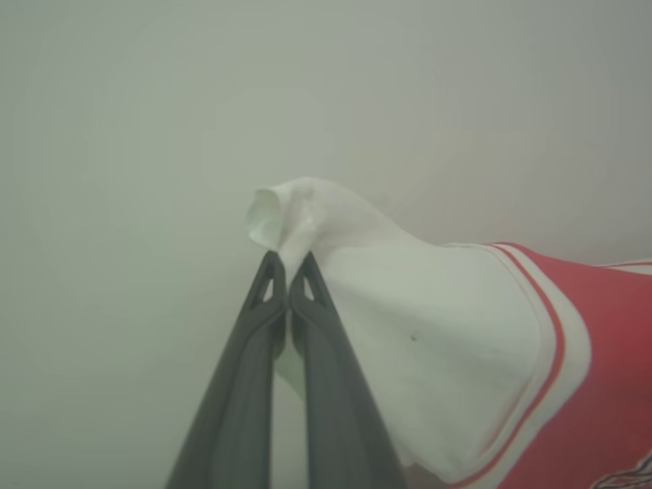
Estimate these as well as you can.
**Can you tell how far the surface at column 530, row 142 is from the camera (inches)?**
11.0 inches.

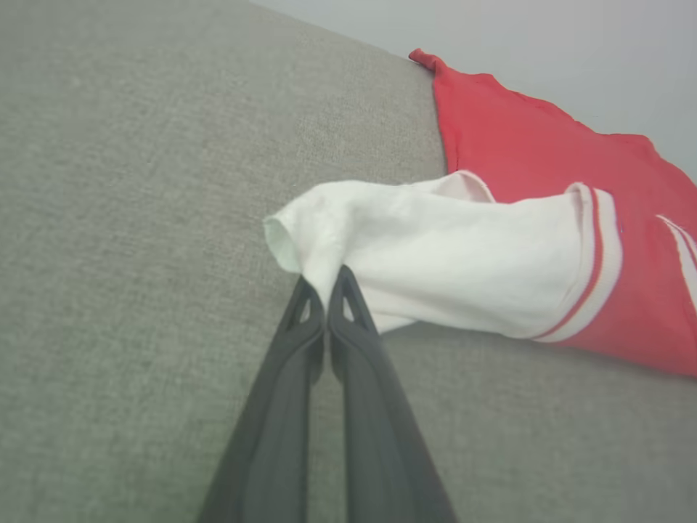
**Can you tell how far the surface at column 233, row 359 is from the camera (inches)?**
4.9 inches.

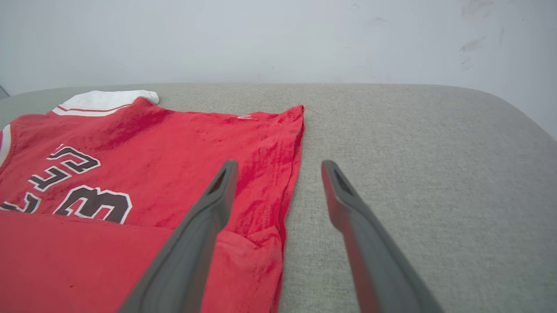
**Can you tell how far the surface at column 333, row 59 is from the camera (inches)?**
19.9 inches.

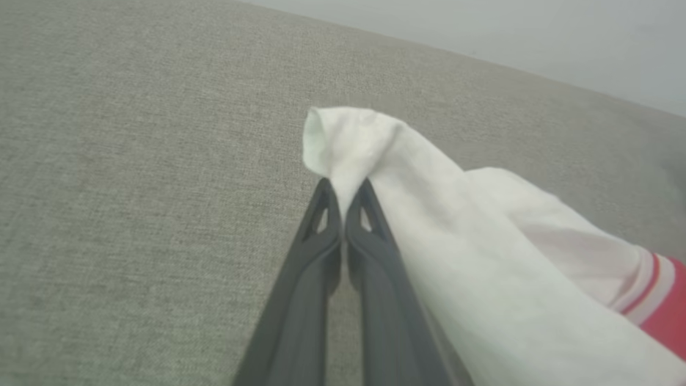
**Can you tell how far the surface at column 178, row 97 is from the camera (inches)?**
8.2 inches.

